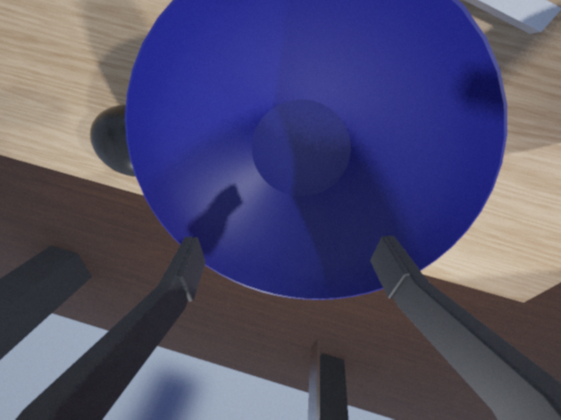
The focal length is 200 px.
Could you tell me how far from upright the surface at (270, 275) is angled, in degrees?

20 degrees.

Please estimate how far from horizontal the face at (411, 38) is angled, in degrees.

64 degrees.

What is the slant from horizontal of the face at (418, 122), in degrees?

56 degrees.

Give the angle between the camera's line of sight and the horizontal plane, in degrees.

53 degrees.

